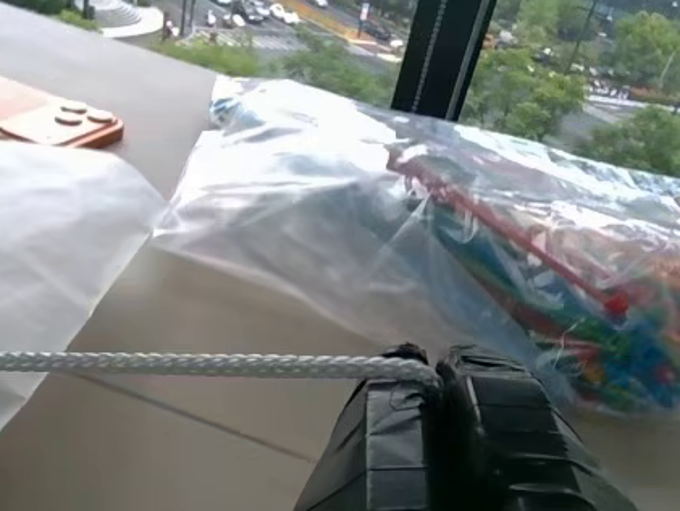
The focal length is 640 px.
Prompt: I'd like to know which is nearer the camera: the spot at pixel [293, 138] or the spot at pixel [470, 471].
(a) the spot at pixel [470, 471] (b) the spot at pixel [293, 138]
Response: a

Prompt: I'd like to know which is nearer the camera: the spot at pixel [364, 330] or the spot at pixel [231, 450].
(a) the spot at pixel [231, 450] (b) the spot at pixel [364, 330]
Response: a

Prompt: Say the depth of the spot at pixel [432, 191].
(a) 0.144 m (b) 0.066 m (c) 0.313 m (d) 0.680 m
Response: c

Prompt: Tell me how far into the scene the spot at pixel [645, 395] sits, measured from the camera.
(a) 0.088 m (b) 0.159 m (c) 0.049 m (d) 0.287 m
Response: d

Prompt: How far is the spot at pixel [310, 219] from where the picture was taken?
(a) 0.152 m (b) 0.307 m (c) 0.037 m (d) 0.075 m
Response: b

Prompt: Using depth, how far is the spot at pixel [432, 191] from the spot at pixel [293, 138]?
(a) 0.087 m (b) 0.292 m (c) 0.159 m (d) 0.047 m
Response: a

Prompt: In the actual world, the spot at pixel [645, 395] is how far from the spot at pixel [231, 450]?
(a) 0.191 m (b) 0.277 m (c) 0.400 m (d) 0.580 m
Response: a

